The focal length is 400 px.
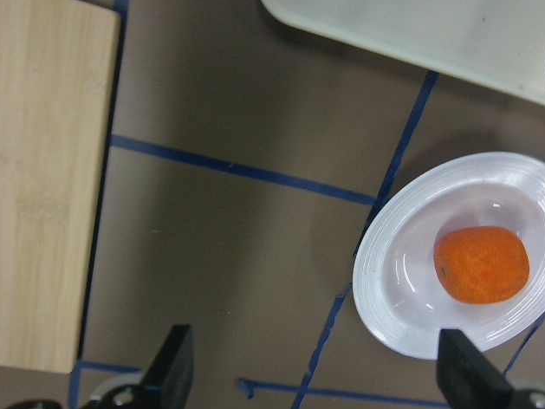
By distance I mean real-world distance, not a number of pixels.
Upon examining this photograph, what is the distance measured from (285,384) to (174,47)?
16.16 inches

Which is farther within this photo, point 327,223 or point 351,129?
point 327,223

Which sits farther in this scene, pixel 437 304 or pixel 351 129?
pixel 437 304

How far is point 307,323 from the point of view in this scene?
476 millimetres

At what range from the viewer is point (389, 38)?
0.343 meters

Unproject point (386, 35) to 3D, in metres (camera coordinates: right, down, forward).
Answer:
(0.096, -0.144, 0.342)

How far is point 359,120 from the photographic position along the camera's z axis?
386 mm

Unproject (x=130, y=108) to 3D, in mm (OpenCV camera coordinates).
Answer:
(-126, -85, 357)

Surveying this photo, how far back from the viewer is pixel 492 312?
1.468 feet

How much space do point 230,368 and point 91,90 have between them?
351 mm

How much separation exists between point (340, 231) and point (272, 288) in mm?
102

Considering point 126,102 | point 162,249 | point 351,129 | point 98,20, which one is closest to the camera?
point 98,20

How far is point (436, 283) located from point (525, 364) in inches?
8.75

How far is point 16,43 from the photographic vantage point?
32.4 cm

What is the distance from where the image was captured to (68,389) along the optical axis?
0.474m

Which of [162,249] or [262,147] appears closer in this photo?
[262,147]

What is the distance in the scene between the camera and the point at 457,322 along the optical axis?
0.452 meters

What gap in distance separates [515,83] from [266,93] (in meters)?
0.224

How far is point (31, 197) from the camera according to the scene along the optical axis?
0.377m

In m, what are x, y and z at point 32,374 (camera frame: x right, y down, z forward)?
(-0.277, 0.197, 0.462)

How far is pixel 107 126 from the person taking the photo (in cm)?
36.0

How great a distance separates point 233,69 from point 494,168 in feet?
0.855

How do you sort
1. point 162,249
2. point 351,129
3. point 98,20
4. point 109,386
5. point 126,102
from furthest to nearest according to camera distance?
point 109,386 → point 162,249 → point 351,129 → point 126,102 → point 98,20
